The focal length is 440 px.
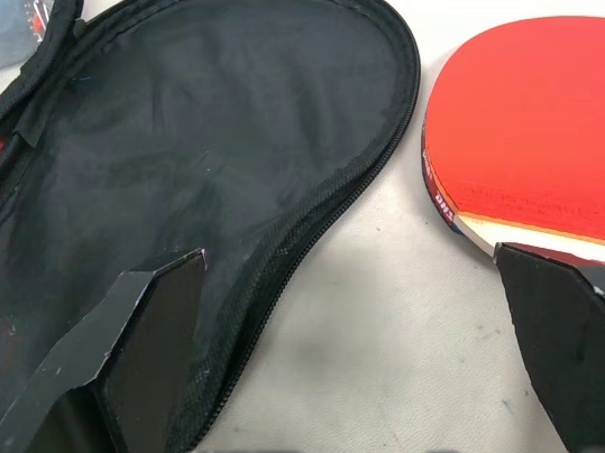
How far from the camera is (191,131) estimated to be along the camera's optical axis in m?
0.194

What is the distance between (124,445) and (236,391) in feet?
0.253

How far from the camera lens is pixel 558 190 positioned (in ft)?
0.502

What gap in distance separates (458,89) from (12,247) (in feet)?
0.620

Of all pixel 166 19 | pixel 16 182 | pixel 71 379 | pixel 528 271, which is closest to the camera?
pixel 71 379

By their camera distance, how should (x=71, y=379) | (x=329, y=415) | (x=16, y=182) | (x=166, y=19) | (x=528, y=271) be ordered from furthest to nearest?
1. (x=166, y=19)
2. (x=16, y=182)
3. (x=329, y=415)
4. (x=528, y=271)
5. (x=71, y=379)

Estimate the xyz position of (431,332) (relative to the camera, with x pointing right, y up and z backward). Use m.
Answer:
(0.041, -0.034, -0.142)

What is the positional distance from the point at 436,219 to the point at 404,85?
2.87 inches

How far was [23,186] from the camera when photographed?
17.7 centimetres

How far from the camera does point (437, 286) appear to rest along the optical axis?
5.92 inches

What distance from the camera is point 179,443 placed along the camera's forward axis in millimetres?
127

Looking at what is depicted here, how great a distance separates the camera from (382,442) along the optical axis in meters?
0.126

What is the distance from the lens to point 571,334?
0.244 feet

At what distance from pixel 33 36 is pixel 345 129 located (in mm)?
175

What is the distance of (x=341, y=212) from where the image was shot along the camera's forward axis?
168mm

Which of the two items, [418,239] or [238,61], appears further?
[238,61]

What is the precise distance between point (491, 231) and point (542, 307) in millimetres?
66

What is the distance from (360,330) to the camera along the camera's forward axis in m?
0.144

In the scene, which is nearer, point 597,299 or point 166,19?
point 597,299

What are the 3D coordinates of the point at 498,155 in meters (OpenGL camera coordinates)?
(0.073, 0.027, -0.164)

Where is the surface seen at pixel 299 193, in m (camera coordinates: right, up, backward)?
(-0.001, 0.013, -0.173)

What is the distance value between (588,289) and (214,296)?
0.363 feet

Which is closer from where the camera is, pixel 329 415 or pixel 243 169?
pixel 329 415
